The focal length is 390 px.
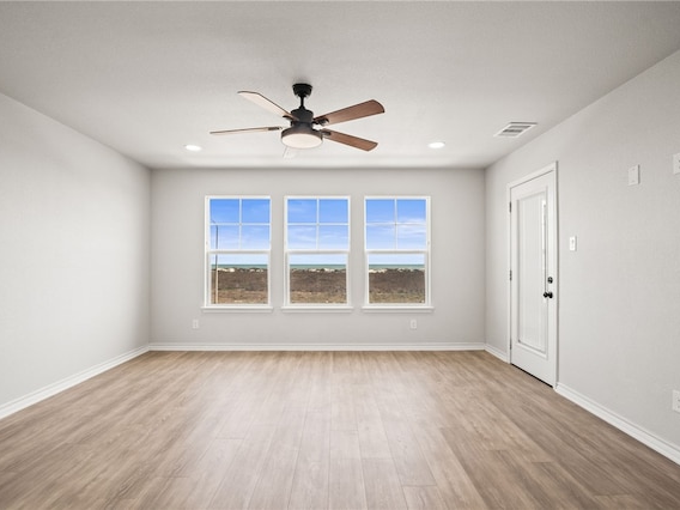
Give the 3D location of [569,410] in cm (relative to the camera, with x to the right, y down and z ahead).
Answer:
(190, 129, 332)

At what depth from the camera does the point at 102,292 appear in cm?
439

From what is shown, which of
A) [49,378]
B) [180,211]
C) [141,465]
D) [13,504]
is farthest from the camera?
[180,211]

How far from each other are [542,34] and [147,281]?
5247 millimetres

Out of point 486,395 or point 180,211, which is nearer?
point 486,395

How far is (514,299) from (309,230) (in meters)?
2.78

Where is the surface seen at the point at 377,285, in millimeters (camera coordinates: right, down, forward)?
(689, 564, 7285)

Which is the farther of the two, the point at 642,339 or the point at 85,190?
the point at 85,190

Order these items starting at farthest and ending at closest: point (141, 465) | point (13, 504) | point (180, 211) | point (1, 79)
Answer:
point (180, 211)
point (1, 79)
point (141, 465)
point (13, 504)

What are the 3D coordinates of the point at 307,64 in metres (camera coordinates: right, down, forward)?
(-0.22, -1.26, 2.60)

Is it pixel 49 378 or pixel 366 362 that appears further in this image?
pixel 366 362

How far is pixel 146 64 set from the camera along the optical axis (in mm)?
2595

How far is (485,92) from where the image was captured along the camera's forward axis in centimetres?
309

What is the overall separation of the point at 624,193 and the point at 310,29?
2546mm

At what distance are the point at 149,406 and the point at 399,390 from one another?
7.32ft

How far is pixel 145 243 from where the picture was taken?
5.38 metres

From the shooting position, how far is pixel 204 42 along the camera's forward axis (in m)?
2.35

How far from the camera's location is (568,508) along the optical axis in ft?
6.46

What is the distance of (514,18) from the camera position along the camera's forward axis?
2159mm

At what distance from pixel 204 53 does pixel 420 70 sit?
1.44 metres

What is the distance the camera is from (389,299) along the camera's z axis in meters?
7.42

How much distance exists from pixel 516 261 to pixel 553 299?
0.92 meters

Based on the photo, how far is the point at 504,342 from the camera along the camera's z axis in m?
4.98
